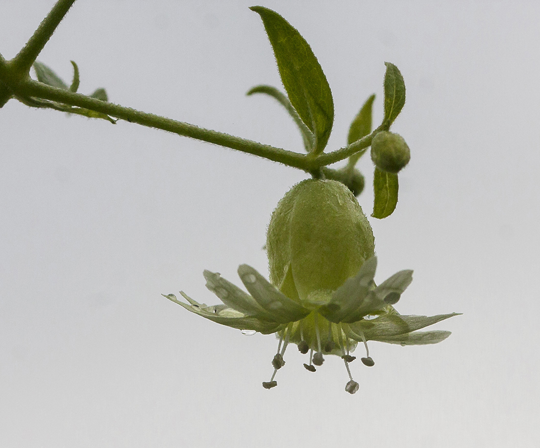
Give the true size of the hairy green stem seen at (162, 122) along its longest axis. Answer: 2.4 centimetres.
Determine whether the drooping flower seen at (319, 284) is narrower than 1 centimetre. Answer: No.
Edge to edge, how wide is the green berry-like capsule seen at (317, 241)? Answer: 0.9 centimetres.
